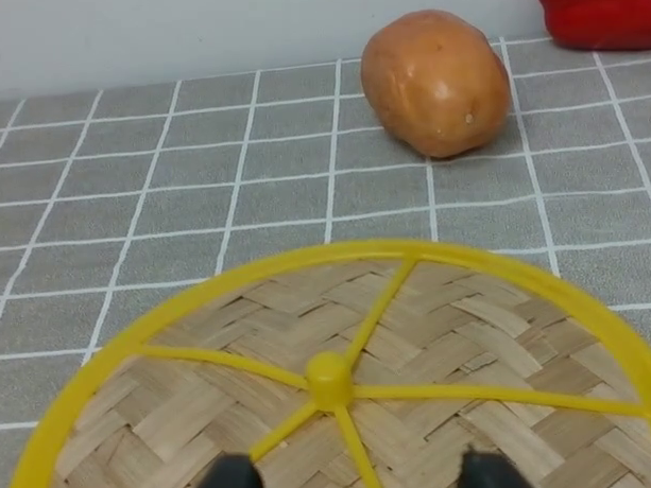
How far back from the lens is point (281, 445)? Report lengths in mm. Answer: 303 mm
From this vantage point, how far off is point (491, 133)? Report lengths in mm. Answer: 440 mm
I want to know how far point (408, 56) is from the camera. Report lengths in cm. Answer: 44.0 cm
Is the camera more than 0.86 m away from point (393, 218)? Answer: no
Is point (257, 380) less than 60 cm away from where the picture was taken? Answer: yes
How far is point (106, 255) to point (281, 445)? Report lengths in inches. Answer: 6.3 in
